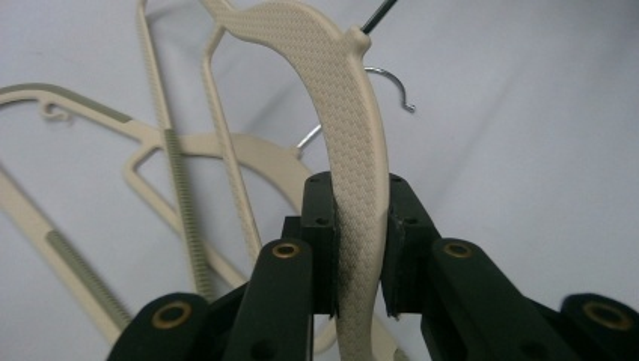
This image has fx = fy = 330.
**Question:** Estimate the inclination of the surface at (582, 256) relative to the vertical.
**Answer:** 90°

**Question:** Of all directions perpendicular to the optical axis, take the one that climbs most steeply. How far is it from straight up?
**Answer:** 64°

